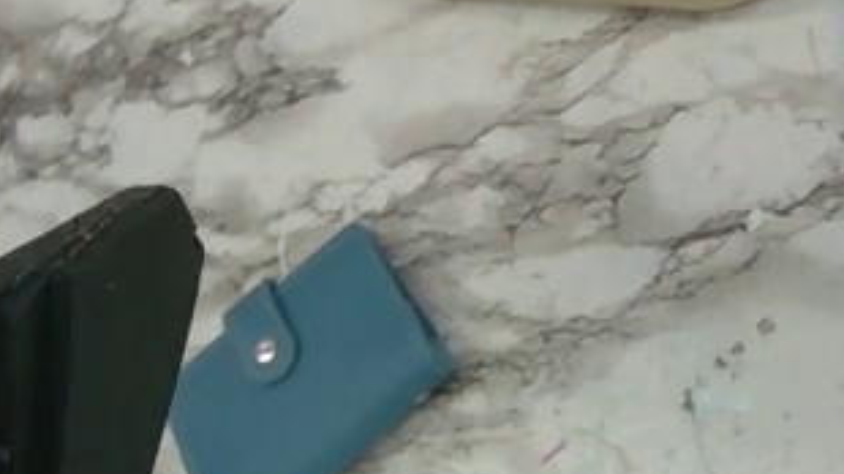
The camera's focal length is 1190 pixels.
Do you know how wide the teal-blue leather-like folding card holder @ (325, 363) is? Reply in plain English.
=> 10.5 cm
